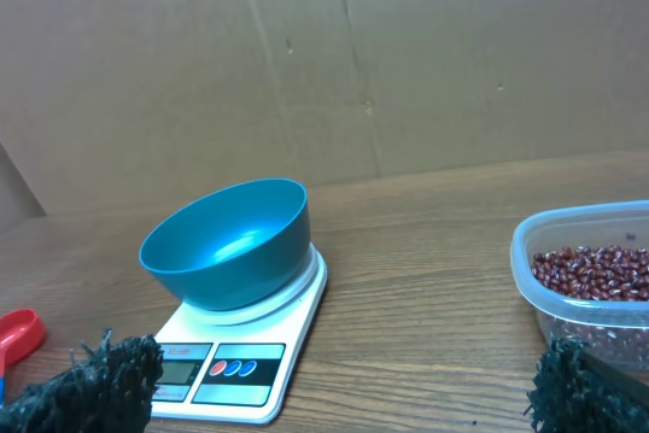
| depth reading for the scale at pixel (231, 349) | 343 millimetres |
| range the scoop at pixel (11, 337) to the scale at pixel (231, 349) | 298 millimetres |
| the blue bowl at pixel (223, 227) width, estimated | 140 millimetres |
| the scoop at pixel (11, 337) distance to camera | 440 millimetres |
